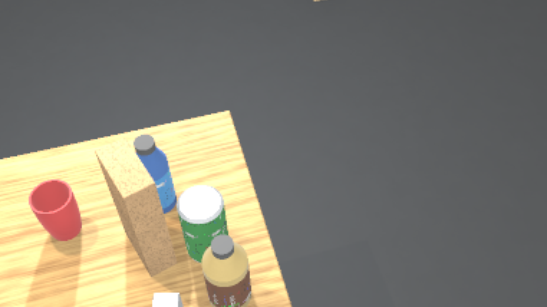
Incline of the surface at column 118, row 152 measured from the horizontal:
0°
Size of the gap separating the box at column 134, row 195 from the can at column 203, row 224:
0.02 m
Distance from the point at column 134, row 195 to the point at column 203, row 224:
0.12 m
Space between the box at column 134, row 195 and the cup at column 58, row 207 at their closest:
0.06 m
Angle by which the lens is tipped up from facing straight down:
38°
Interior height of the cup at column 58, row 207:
0.09 m
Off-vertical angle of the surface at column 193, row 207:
90°
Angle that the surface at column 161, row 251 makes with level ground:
90°
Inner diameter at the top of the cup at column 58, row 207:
0.06 m
